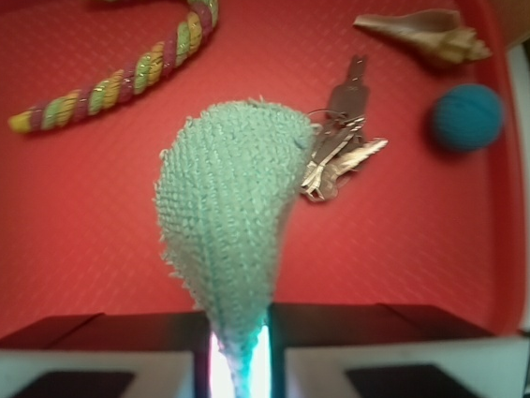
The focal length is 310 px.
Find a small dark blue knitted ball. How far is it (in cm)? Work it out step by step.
Position in the image: (465, 116)
Edges: (431, 118), (504, 118)
Size in pixels = 504 - 431 = 73 px
Actual size: about 4.3 cm
Distance from the camera = focal length * actual size / size in pixels = 310 * 4.3 / 73 = 18.3 cm
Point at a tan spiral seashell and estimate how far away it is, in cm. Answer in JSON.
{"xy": [424, 36], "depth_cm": 19.0}
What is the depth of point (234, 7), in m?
0.201
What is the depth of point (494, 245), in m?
0.196
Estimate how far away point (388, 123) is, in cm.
20.2
